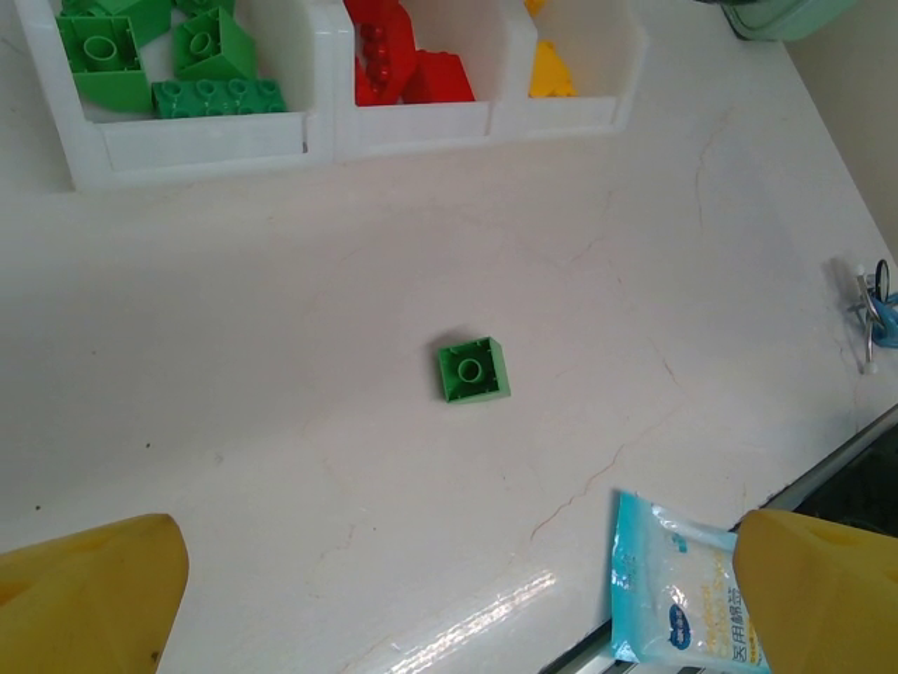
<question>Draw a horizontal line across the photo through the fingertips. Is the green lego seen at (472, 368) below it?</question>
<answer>No.</answer>
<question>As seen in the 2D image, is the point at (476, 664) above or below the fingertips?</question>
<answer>Below.</answer>
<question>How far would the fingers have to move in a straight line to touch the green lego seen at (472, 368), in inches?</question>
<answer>9 in.</answer>
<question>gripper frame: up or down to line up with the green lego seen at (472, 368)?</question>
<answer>Down.</answer>
